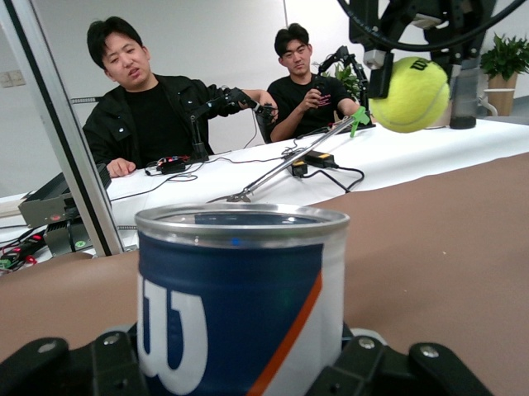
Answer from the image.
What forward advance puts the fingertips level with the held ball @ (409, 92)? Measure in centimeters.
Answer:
19.8
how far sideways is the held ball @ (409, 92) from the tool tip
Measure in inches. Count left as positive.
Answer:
-6.5
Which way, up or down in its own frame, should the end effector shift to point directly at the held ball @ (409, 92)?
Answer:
up
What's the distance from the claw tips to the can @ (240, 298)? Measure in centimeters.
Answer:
8.8
